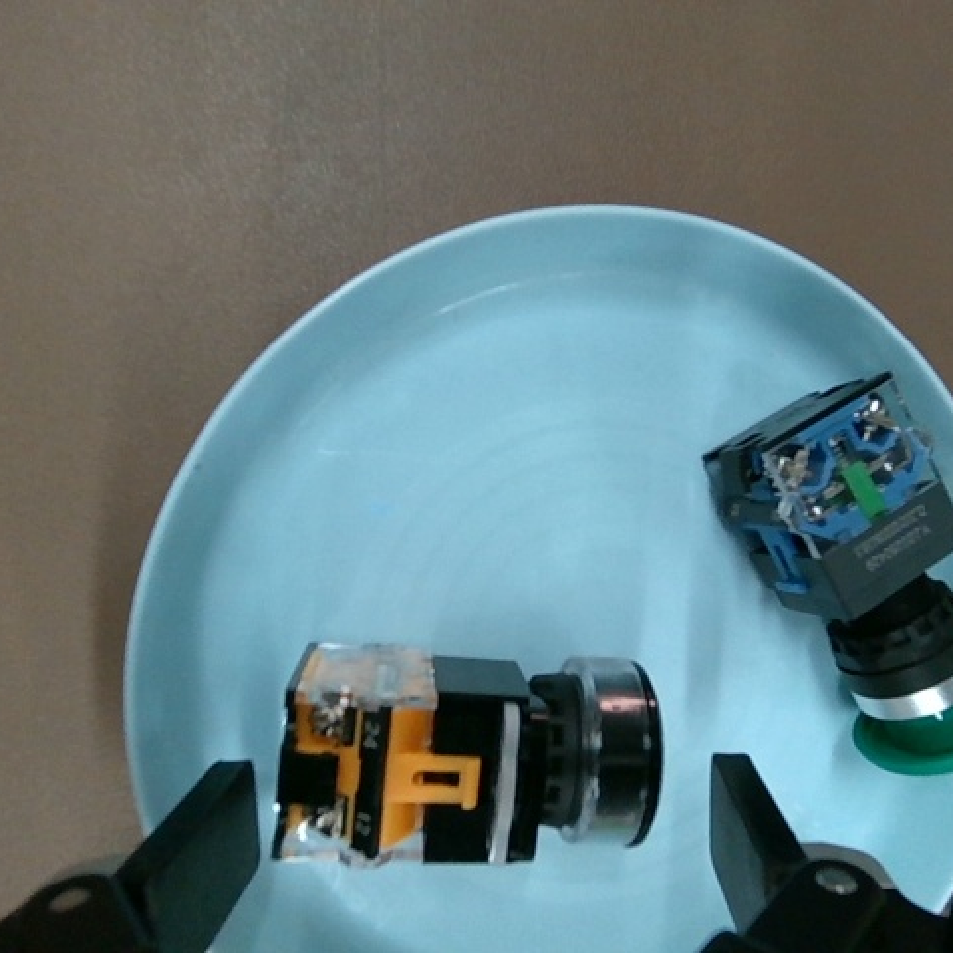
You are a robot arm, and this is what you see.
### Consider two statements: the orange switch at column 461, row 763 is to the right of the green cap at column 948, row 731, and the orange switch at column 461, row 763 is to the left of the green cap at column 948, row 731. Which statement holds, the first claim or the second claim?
the second claim

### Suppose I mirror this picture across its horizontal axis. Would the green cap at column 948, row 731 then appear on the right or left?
right

